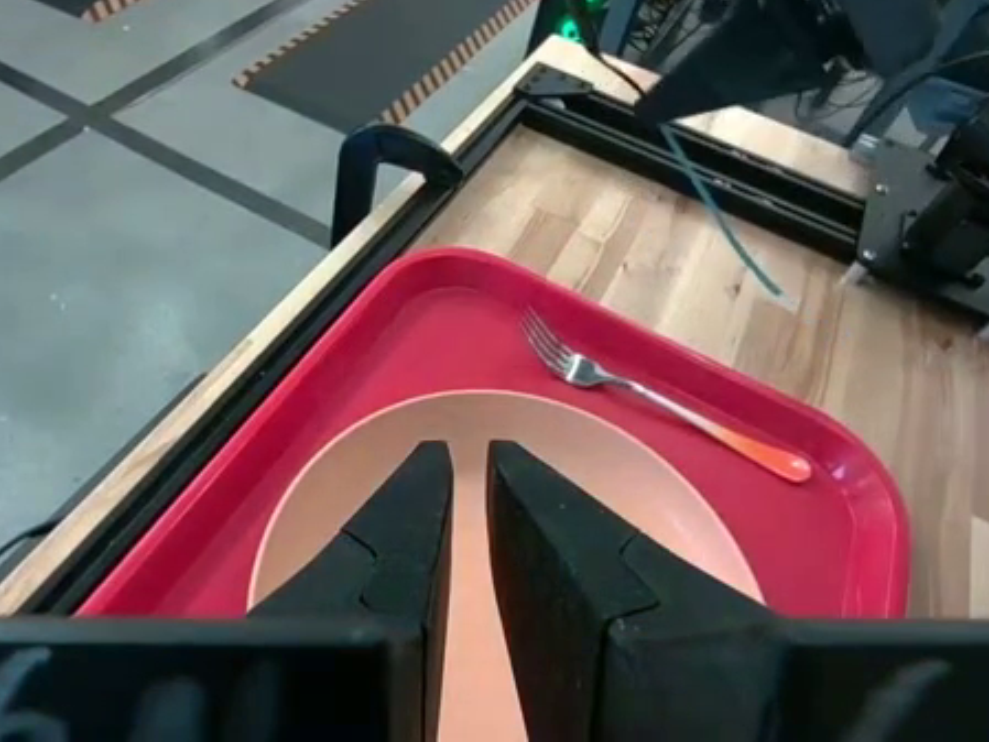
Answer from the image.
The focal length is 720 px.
What left-right shift would put the TCP in line with the fork at (573, 366)?
Options: left by 9.8 centimeters | right by 9.8 centimeters
Answer: right by 9.8 centimeters
lateral delta fingertips to the tray at (421, 337)
Answer: left by 0.4 centimeters
How far ahead of the fingertips, along the gripper's axis, is the fork at (573, 366)?
Options: 34.8 centimeters | 74.6 centimeters
Answer: 34.8 centimeters
Ignoring left-right and up-down, how far ahead of the fingers along the gripper's pointing direction is the tray at (421, 337)?
Options: 19.2 centimeters | 36.1 centimeters
Answer: 36.1 centimeters
